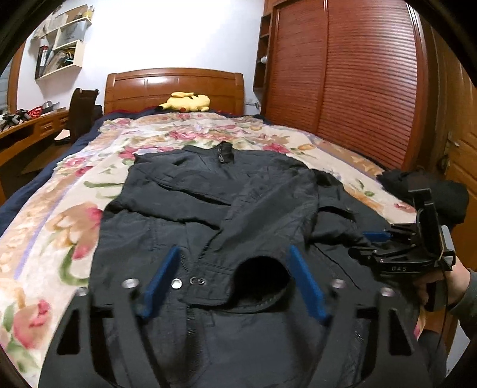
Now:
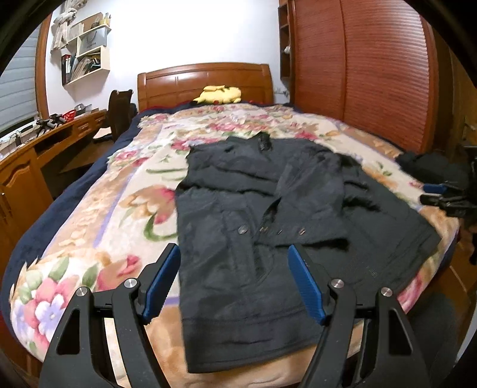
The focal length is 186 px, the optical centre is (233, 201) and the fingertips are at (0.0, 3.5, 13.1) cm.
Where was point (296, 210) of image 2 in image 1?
[244, 249]
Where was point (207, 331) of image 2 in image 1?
out of view
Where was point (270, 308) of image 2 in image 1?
out of view
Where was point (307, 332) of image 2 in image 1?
out of view
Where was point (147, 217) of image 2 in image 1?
[66, 248]
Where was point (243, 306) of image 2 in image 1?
out of view
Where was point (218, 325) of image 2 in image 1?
out of view
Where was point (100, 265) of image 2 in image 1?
[16, 306]
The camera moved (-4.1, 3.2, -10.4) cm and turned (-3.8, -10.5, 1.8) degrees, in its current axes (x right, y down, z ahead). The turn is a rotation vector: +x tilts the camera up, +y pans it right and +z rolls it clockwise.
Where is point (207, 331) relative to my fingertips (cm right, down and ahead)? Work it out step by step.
In image 1: out of view, so can't triangulate
Depth ≈ 14.5 cm
Right of the camera ≈ -2.5 cm
Down from the camera ≈ 12.5 cm
From the fingertips = (right, down, depth) - fingertips = (-2.5, 12.5, 14.5) - (0.0, 3.5, 13.1) = (-2.5, 9.0, 1.4) cm
Would the fingertips close on that exact spot? no
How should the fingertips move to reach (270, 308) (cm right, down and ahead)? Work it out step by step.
In image 1: out of view, so can't triangulate
Depth ≈ 17.0 cm
Right of the camera ≈ 3.9 cm
Down from the camera ≈ 11.3 cm
From the fingertips = (right, down, depth) - fingertips = (3.9, 11.3, 17.0) - (0.0, 3.5, 13.1) = (3.9, 7.8, 3.9) cm
Would the fingertips close on that exact spot? no
